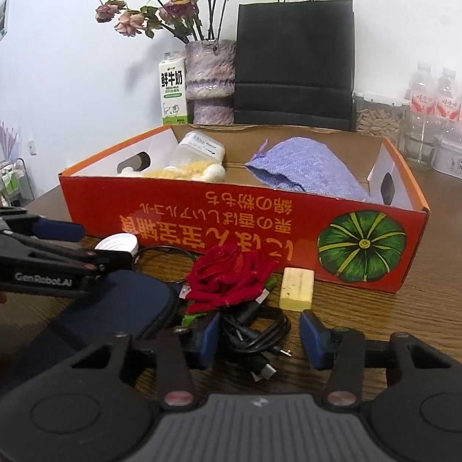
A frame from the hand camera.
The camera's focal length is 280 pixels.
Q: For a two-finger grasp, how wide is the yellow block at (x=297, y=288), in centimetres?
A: Looks like 2.2 cm.
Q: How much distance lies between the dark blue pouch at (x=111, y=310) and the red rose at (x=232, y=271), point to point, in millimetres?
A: Close to 81 mm.
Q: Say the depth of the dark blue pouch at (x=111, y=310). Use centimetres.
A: I'd estimate 14.9 cm.
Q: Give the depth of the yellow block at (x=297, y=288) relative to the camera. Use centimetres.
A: Around 18.8 cm.
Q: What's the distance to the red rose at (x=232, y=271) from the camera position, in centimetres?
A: The red rose at (x=232, y=271) sits about 17.4 cm away.
